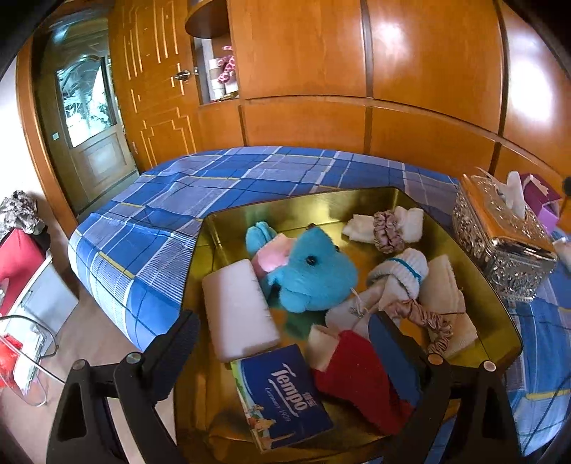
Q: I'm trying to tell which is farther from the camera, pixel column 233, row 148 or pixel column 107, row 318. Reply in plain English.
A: pixel column 107, row 318
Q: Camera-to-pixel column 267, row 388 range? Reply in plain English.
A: Depth: 12.7 cm.
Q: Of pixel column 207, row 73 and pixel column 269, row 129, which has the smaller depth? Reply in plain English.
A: Pixel column 269, row 129 is nearer.
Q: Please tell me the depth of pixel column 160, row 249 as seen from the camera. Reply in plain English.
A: Depth: 30.5 cm.
